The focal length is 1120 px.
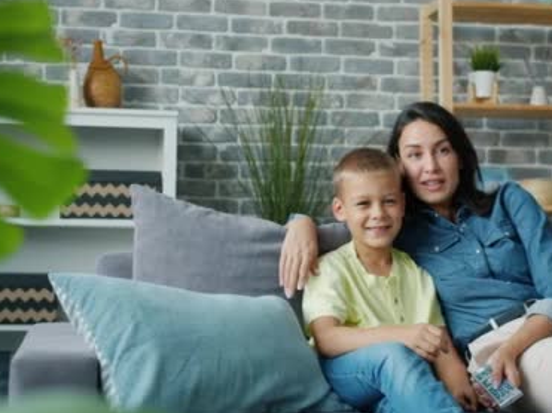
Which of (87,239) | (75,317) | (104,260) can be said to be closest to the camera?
(75,317)

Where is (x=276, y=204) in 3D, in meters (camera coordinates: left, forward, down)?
(0.00, 4.36, -0.01)

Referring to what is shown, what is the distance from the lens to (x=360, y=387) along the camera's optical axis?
7.33ft

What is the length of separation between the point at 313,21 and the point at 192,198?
2.93ft

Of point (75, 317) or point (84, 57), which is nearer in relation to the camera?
point (75, 317)

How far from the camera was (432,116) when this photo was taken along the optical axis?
267cm

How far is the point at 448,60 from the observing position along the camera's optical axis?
4.41 metres

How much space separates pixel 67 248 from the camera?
14.6 feet

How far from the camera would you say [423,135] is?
2.64m

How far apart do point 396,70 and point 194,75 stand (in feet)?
2.79

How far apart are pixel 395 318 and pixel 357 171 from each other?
1.11 feet

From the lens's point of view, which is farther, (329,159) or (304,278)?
(329,159)

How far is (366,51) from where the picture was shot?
4.68 metres

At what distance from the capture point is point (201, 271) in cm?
251

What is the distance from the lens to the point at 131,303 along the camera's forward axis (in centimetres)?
216

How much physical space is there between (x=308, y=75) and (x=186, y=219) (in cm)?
218

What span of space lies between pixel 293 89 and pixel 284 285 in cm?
220

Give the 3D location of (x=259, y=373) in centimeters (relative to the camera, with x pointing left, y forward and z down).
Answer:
(3, 216, 32)

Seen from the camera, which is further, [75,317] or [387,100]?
[387,100]

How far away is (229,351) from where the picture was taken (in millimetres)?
2152

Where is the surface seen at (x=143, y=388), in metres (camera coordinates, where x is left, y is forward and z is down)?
(0.24, 2.05, 0.33)

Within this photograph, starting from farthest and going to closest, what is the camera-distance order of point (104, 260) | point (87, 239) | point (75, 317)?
1. point (87, 239)
2. point (104, 260)
3. point (75, 317)

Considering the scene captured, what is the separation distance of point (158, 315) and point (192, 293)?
0.16 m
